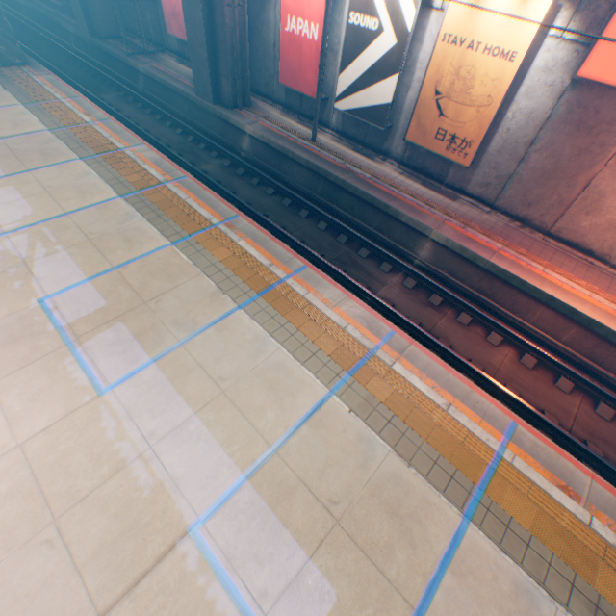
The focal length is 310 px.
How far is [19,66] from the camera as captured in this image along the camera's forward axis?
1612 centimetres

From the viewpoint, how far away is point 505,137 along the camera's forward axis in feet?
33.0

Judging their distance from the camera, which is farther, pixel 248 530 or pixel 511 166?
pixel 511 166

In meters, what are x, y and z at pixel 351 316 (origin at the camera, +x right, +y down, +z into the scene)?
(1.09, 0.20, 7.70)

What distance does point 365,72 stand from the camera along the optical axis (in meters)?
11.5

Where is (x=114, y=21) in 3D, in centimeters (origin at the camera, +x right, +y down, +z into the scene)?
(-1295, -1912, 2056)

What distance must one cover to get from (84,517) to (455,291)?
1106cm

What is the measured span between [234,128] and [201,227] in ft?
28.6

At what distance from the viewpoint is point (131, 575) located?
14.0ft

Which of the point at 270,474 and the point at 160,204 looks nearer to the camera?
the point at 270,474

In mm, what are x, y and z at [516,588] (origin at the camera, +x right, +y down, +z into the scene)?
(3121, 4202, 4613)

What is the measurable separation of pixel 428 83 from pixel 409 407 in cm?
1043

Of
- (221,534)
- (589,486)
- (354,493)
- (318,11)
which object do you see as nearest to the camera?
(221,534)

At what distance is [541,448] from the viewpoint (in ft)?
19.9

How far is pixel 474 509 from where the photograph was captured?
17.2 feet

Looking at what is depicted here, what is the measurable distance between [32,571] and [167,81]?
21026mm

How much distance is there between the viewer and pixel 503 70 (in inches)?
345

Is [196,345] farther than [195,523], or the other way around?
[196,345]

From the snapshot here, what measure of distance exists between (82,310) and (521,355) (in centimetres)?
1158

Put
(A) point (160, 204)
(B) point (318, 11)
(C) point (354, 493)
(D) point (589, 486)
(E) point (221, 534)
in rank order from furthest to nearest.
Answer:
1. (B) point (318, 11)
2. (A) point (160, 204)
3. (D) point (589, 486)
4. (C) point (354, 493)
5. (E) point (221, 534)

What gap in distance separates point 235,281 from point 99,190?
604 centimetres

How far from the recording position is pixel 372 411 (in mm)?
6168

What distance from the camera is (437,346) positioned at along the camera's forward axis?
866 cm
